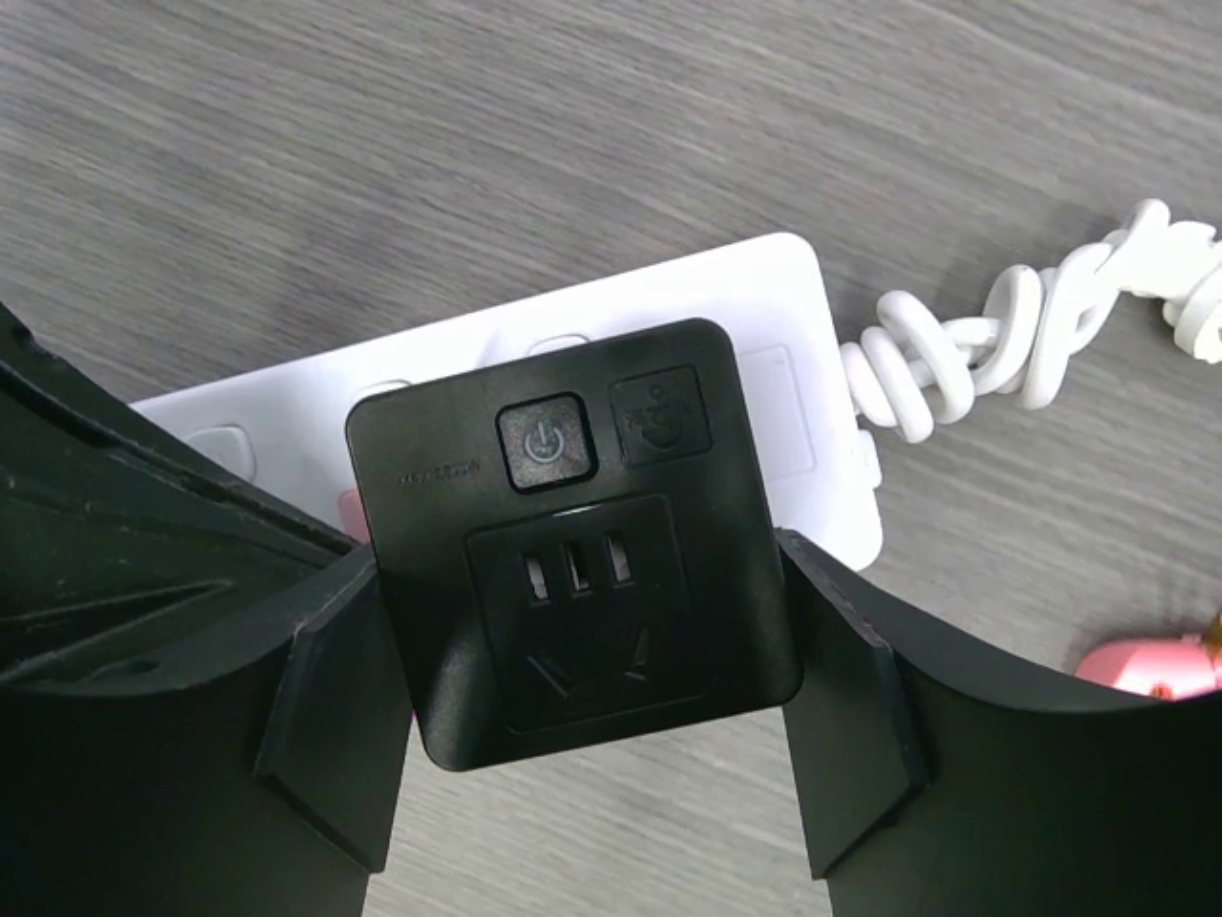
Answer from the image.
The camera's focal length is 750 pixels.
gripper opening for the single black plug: 5.8 cm.
